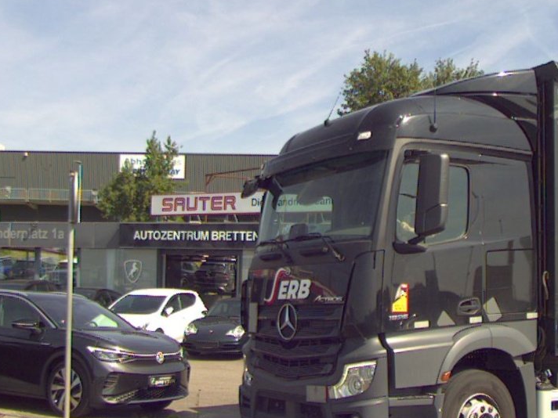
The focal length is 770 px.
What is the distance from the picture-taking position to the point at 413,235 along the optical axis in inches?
279

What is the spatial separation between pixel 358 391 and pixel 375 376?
9.6 inches

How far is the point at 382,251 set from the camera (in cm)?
710

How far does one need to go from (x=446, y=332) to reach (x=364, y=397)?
3.29 feet

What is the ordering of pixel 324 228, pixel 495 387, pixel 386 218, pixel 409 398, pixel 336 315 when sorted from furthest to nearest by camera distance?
pixel 386 218 → pixel 324 228 → pixel 336 315 → pixel 495 387 → pixel 409 398

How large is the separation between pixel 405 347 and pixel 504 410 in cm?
118

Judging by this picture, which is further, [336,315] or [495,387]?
[336,315]

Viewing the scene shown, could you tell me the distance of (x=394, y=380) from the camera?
6.93 metres

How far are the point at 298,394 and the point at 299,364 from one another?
30 cm

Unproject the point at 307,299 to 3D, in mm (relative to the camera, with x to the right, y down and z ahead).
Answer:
(308, 915, 7986)

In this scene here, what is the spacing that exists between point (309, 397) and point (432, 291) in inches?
71.1

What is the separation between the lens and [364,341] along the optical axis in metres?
7.19

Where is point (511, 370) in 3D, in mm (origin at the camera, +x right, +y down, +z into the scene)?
(2234, 1488, 7253)

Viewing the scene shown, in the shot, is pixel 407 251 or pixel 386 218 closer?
pixel 407 251

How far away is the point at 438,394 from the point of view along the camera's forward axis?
672cm

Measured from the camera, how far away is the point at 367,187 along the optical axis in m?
9.26

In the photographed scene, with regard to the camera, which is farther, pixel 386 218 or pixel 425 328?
pixel 386 218

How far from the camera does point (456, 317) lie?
22.8 feet

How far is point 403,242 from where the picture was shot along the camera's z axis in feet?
23.0

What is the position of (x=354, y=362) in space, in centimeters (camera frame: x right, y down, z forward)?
(74, 143, 735)

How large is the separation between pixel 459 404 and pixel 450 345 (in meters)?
0.53

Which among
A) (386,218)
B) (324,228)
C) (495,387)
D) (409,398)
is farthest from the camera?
(386,218)

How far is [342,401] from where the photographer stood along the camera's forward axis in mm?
7468
